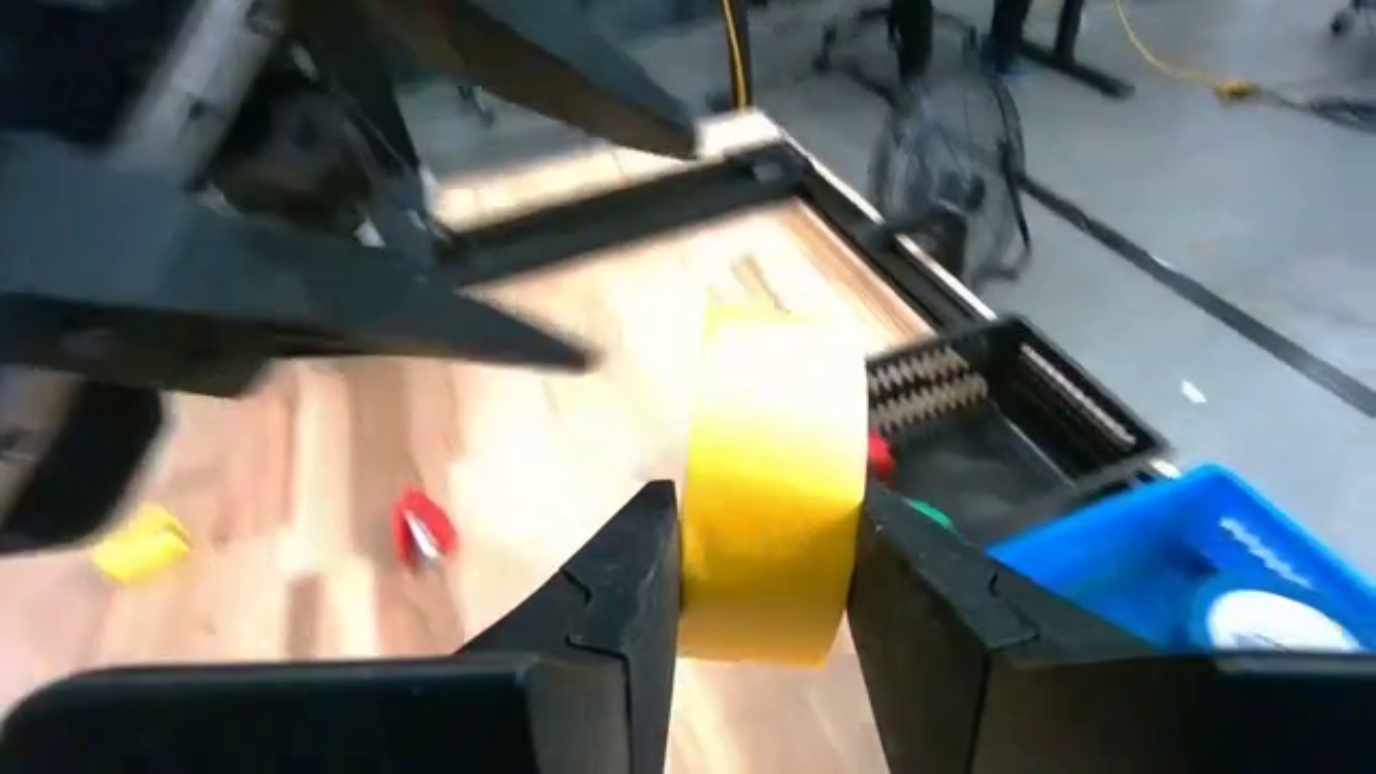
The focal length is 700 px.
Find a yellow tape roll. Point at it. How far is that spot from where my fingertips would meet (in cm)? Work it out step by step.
Where the fingertips would meet: pixel (768, 509), depth ≈ 10.9 cm
Yellow tape roll: pixel (781, 422), depth ≈ 9.3 cm
Forward = object depth - fingertip depth = 9.3 - 10.9 = -1.6 cm
Right of the fingertips ≈ 0.0 cm
Down from the fingertips ≈ -1.4 cm
Total distance = √(forward² + right² + down²) = √((-1.6)² + 0.0² + (-1.4)²) = 2.1 cm
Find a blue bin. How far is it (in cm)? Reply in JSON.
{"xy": [1177, 538], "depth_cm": 30.5}
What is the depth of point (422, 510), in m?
0.366
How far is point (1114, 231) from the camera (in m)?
1.985
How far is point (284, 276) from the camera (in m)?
0.097
